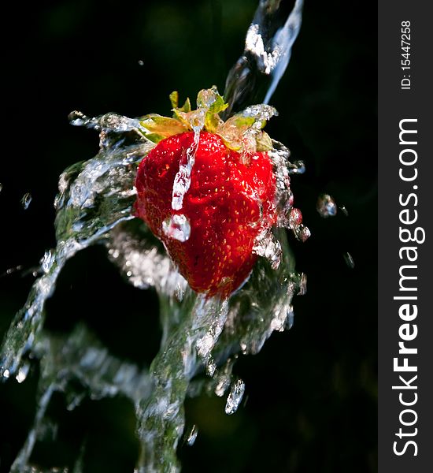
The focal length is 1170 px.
What's the actual width across the green strawberry leaf @ x=160, y=127, in cm?
Answer:
approximately 0.6 cm
depth of the strawberry calyx @ x=212, y=122
(Unit: cm)
Answer:
approximately 27.2 cm
Measure the strawberry @ x=209, y=191 for me, longest side. (Unit: cm)
Answer:
approximately 4.7 cm
open gripper how much for the strawberry @ x=209, y=191, in cm?
Answer:
approximately 3.2 cm
How long would the strawberry calyx @ x=212, y=122 be if I held it up to a ruler, in cm?
Answer:
approximately 3.0 cm
